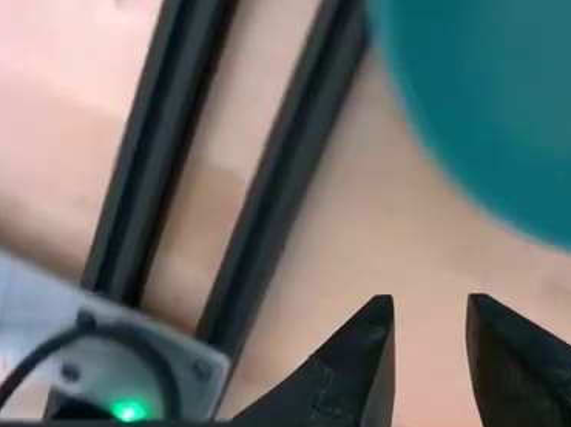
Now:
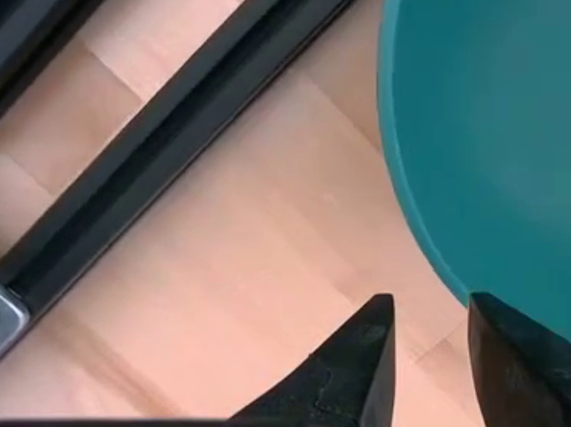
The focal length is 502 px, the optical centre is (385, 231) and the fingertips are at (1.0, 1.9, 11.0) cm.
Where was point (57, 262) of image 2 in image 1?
[234, 314]
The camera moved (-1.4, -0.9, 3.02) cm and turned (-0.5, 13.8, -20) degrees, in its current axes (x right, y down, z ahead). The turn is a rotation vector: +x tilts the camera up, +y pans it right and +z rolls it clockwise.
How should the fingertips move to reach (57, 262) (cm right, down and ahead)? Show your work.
Match in image 1: (234, 314)
Lens distortion: small
Without the rotation = (234, 314) rotated by (0.5, -13.8, 20) degrees = (70, 233)
Parallax in y = 233 - 262 = -29 px
Pixels from centre = 233 - 231 = 2 px
Depth = (focal length · move down - pixels from centre · move ahead) / parallax = (502 · (-0.9) - 2 · 3.02) / (-29) = (-451.8 - 6.04) / (-29) = -457.84 / (-29) = 15.8 cm
Right of the camera = (x - centre x) · depth / focal length = (57 - 385) · 15.8 / 502 = -10.3 cm
Down from the camera = (y - centre y) · depth / focal length = (262 - 231) · 15.8 / 502 = 1.0 cm
Offset = (right, down, depth) - fingertips = (-10.3, 1.0, 15.8) - (1.0, 1.9, 11.0) = (-11.3, -0.9, 4.8) cm
Is that point where the fingertips would close? no
